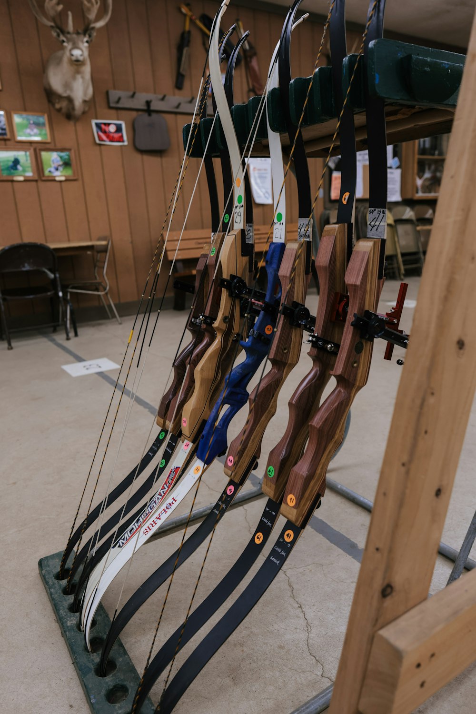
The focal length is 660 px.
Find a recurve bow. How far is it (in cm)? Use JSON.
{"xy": [330, 441], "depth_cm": 126.3}
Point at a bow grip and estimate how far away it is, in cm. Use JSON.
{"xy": [343, 391], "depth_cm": 126.1}
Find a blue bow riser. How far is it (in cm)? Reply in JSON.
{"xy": [244, 369], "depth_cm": 150.5}
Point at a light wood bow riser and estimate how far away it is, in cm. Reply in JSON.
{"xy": [221, 342], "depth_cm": 156.5}
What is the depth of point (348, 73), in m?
1.173
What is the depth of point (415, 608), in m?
0.979
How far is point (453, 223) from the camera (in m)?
0.893
